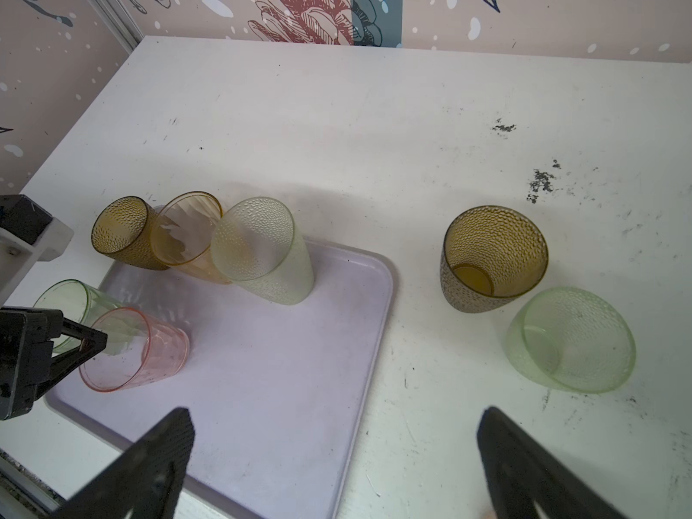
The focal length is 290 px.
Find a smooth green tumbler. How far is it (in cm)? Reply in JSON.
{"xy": [571, 352], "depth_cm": 26.8}
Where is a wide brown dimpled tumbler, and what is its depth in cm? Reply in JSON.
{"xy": [494, 254], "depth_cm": 29.3}
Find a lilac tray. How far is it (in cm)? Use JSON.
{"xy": [269, 384], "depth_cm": 31.8}
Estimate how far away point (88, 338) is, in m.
0.275
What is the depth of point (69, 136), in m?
0.570
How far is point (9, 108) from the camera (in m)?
0.546
